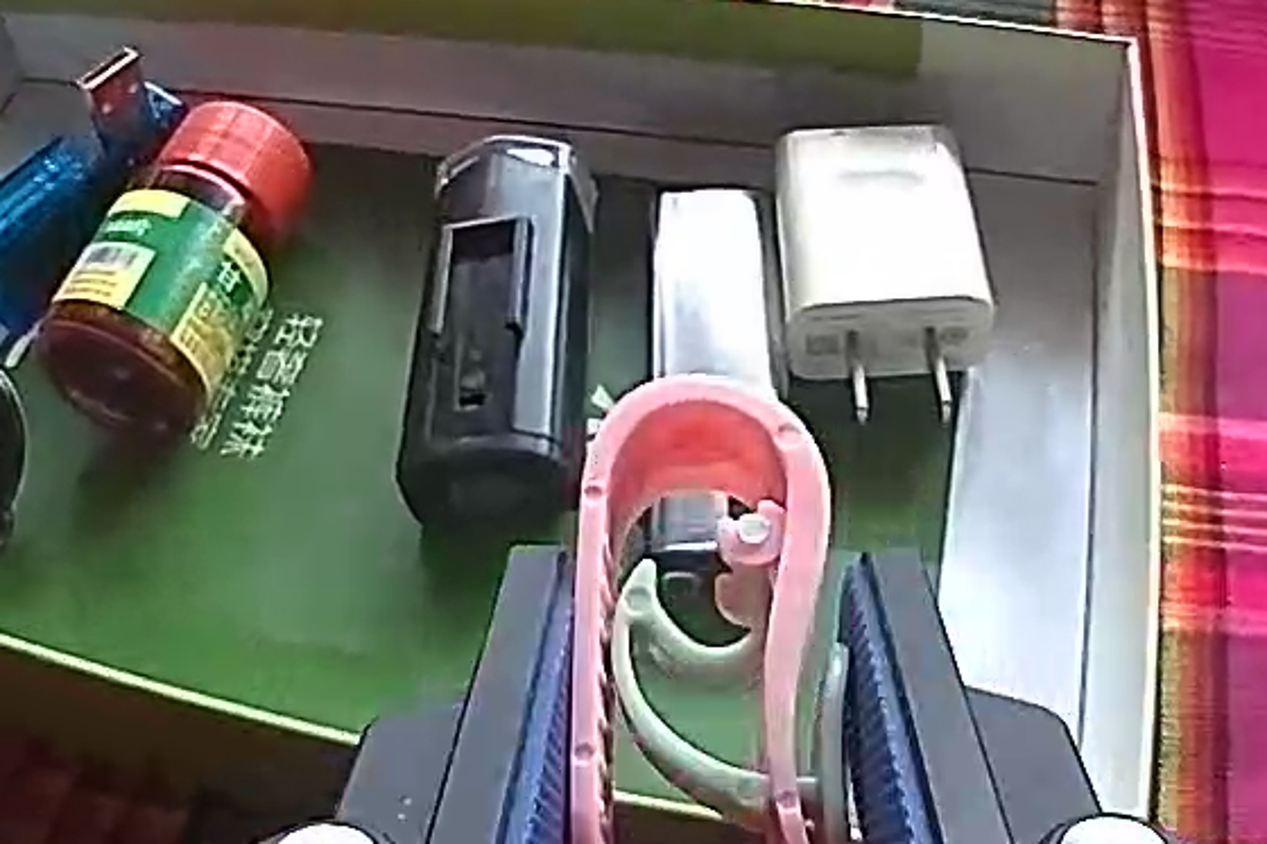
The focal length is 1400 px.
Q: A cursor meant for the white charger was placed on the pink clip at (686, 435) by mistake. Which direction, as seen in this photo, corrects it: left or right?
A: right
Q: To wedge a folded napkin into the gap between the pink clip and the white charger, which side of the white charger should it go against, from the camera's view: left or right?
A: left
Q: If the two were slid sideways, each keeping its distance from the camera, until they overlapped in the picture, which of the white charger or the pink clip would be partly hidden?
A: the white charger
